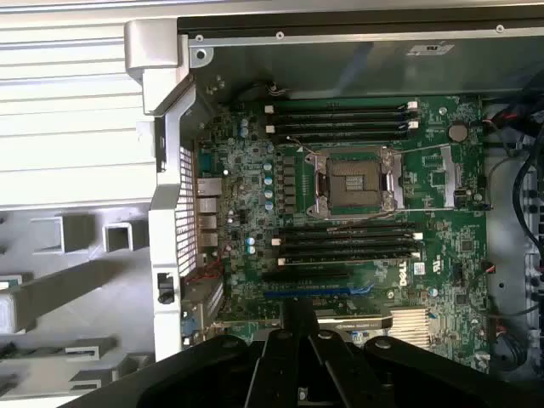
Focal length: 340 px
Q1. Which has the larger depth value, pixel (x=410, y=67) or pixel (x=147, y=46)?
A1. Pixel (x=410, y=67) lies farther out.

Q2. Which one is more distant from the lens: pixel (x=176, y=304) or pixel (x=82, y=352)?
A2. Pixel (x=82, y=352) lies farther out.

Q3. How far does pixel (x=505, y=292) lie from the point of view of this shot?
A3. Depth: 0.379 meters.

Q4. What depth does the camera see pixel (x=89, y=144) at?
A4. It's about 0.371 meters away.

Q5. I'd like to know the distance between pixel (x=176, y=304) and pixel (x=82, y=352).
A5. ~0.219 meters

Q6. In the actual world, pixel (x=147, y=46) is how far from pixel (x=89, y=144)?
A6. 0.209 meters

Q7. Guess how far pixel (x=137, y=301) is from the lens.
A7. Maybe 0.372 meters.

